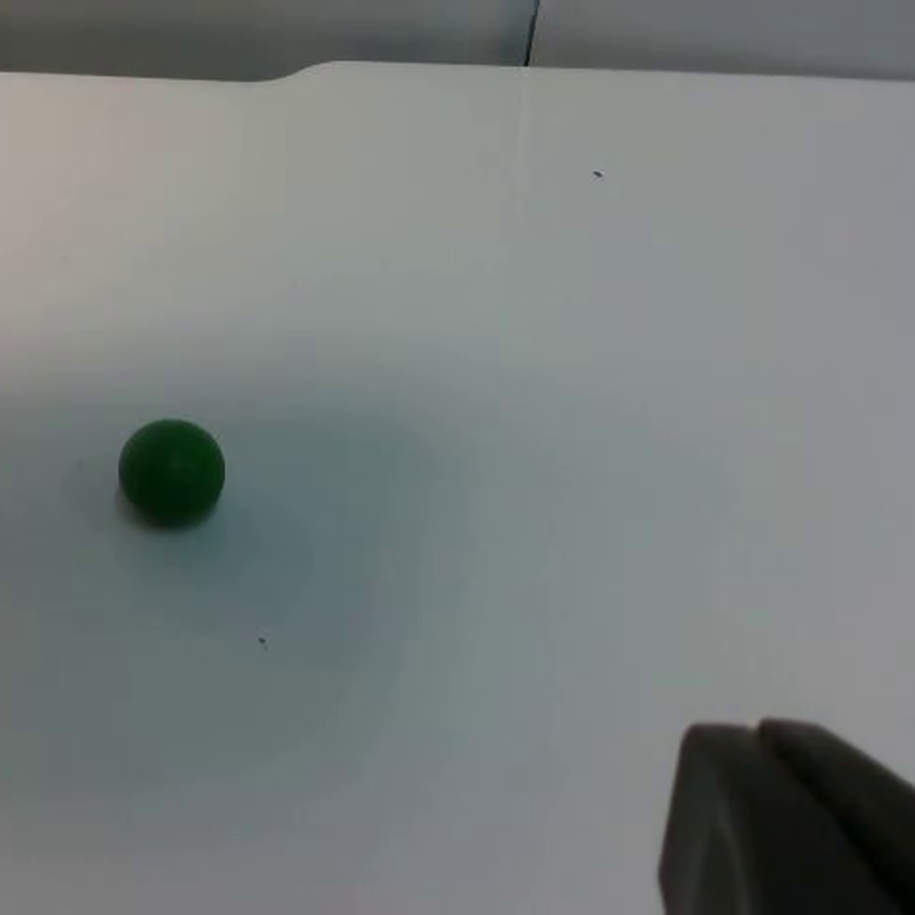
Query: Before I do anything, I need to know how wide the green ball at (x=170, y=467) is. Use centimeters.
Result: Roughly 4.3 cm.
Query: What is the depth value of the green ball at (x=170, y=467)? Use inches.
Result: Roughly 18.5 in.
